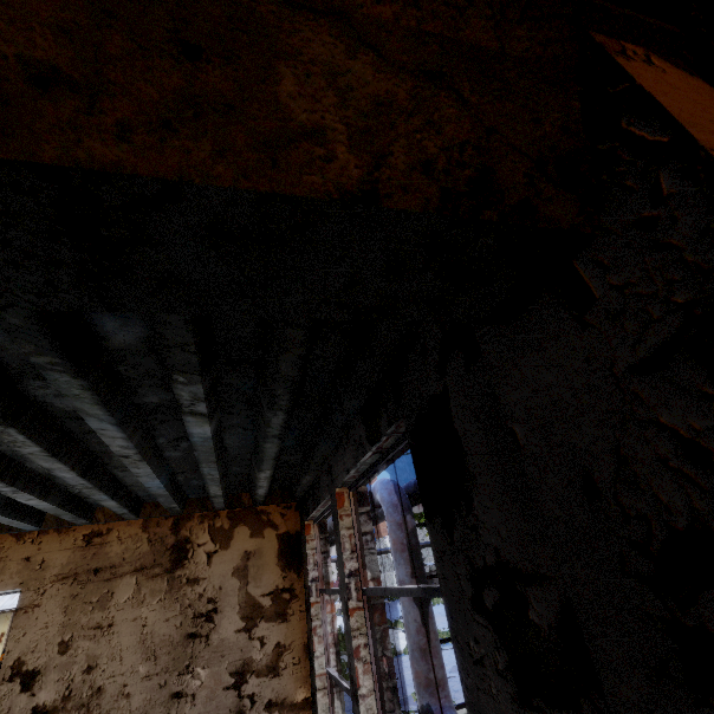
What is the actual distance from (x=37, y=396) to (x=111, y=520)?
3.38 m

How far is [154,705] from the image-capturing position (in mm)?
4141

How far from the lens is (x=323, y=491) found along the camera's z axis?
3.91 metres

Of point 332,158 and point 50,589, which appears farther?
point 50,589

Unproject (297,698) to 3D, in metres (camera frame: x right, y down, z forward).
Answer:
(-0.70, 3.99, 4.47)

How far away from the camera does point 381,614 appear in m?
3.02

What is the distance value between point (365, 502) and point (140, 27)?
345 cm

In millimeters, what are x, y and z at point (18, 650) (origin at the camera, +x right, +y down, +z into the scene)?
(-3632, 3148, 4083)

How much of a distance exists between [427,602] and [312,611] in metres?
3.33

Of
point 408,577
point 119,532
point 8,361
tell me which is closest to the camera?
point 8,361

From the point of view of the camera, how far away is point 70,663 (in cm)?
414

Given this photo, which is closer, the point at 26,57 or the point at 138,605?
the point at 26,57

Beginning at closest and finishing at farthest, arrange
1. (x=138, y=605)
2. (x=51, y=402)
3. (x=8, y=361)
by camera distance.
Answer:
(x=8, y=361) → (x=51, y=402) → (x=138, y=605)

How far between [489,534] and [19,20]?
1.56 metres

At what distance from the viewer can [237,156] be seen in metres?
0.47

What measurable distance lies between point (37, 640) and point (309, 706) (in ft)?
10.2

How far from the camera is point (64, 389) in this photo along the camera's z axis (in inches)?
74.6

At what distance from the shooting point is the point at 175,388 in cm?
205

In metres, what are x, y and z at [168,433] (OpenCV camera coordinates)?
(-1.50, 0.61, 3.01)

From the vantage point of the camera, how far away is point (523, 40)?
25.2 inches

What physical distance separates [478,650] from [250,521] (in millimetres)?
4529

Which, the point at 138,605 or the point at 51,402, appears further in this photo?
the point at 138,605

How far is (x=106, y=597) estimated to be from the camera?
177 inches
